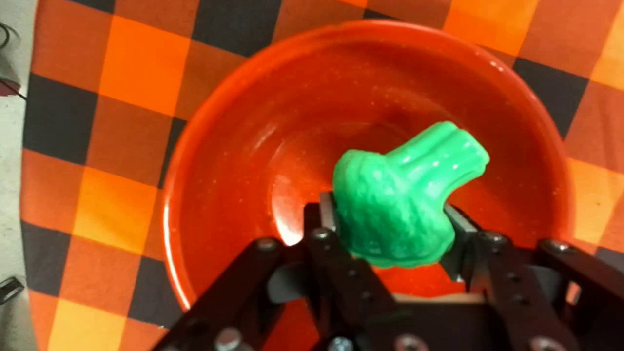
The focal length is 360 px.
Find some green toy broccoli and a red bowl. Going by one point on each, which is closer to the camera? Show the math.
Green toy broccoli: pixel (395, 185), depth ≈ 13.6 cm
Red bowl: pixel (356, 83), depth ≈ 16.1 cm
Comparison: 13.6 < 16.1
Answer: green toy broccoli
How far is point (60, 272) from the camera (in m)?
0.21
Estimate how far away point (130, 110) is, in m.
0.19
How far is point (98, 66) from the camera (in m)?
0.19
